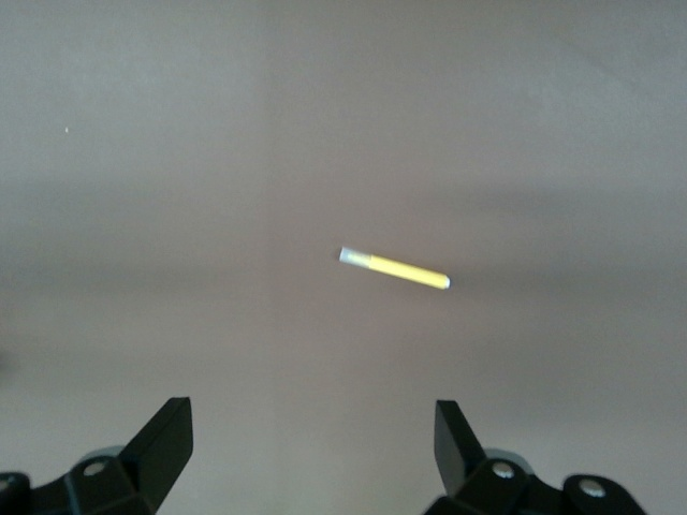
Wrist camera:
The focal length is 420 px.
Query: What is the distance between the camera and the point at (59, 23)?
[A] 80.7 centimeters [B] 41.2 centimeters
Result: B
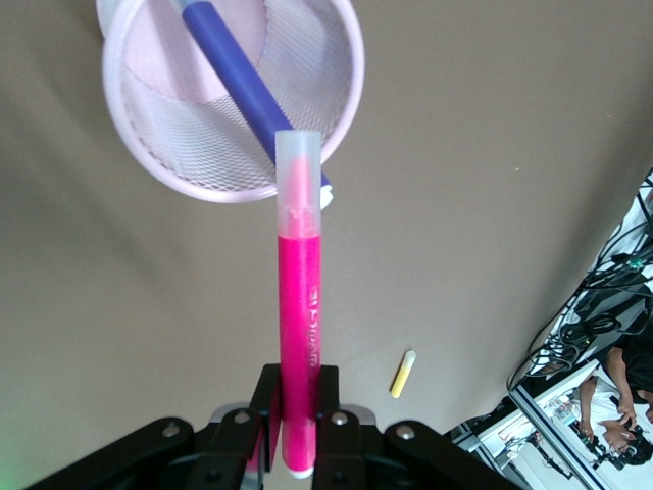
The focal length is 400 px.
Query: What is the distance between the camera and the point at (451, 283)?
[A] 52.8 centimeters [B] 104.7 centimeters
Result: A
